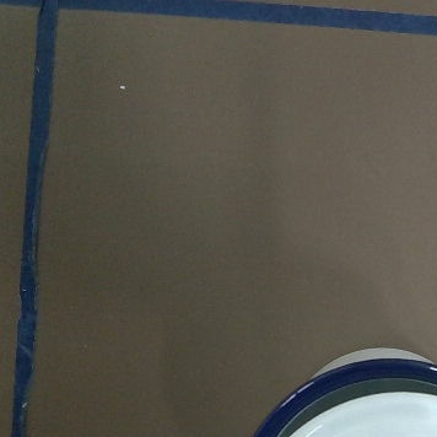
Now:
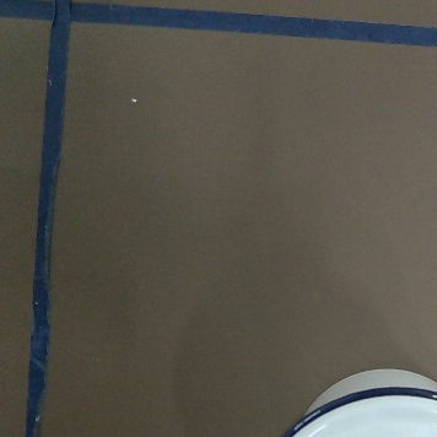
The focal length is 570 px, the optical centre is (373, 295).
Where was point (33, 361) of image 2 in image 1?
[20, 347]
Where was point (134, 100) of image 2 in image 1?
[123, 87]
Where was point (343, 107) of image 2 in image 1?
[331, 94]
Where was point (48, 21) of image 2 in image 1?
[36, 8]
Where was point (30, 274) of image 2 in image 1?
[17, 261]
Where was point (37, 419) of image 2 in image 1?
[24, 405]
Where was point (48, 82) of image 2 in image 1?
[36, 69]
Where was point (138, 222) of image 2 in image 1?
[125, 209]
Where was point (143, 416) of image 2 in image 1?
[130, 404]
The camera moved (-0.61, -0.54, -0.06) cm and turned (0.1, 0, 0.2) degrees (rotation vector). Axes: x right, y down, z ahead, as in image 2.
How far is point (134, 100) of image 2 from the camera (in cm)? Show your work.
In image 1: (123, 87)
Lens distortion: small
Without the rotation = (123, 87) rotated by (-0.1, 0, -0.2) degrees = (122, 89)
Shift in x = 122 - 134 = -12 px
Pixels from centre = 122 - 373 = -251 px
Depth = (focal length * move right - pixels from centre * move ahead) / shift = (570 * (-0.61) - (-251) * (-0.06)) / (-12) = (-347.7 - 15.06) / (-12) = -362.76 / (-12) = 30.2 cm
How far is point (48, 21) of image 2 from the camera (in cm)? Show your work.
In image 1: (36, 8)
Lens distortion: small
Without the rotation = (36, 8) rotated by (-0.1, 0, -0.2) degrees = (35, 10)
Shift in x = 35 - 48 = -13 px
Pixels from centre = 35 - 373 = -338 px
Depth = (focal length * move right - pixels from centre * move ahead) / shift = (570 * (-0.61) - (-338) * (-0.06)) / (-13) = (-347.7 - 20.28) / (-13) = -367.98 / (-13) = 28.3 cm
